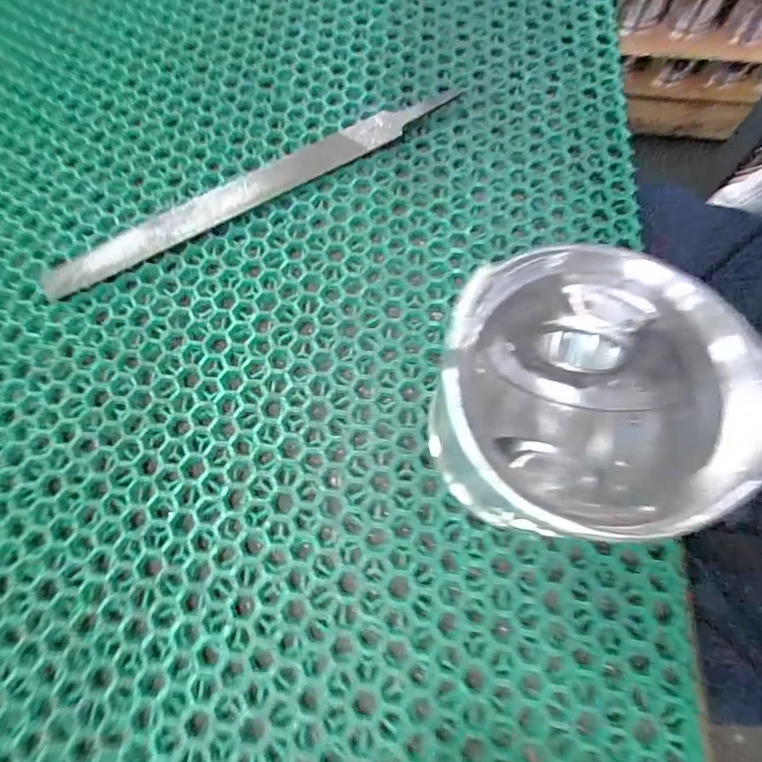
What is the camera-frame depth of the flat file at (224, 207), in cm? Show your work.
Edges: (44, 289), (456, 91)
Physical span across the view ≈ 24.4 cm
Span in pixels = √((456 − 44)² + (289 − 91)²) = 457 px
Focal length ≈ 450 px
Depth = focal length × physical span / span in pixels = 450 × 24.4 / 457 = 24.0 cm
